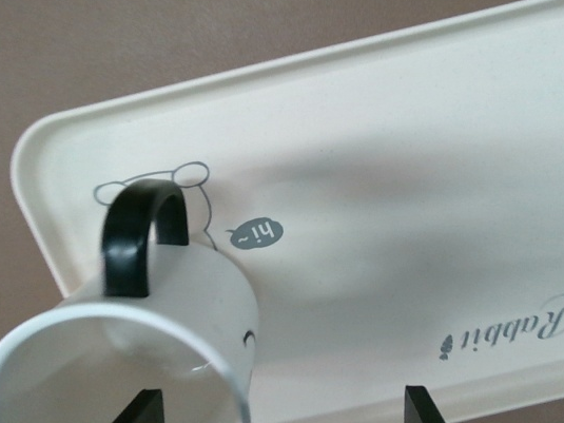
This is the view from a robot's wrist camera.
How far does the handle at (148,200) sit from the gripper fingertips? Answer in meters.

about 0.093 meters

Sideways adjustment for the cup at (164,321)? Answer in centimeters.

3.9 centimeters left

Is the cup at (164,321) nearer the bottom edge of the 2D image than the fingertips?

no

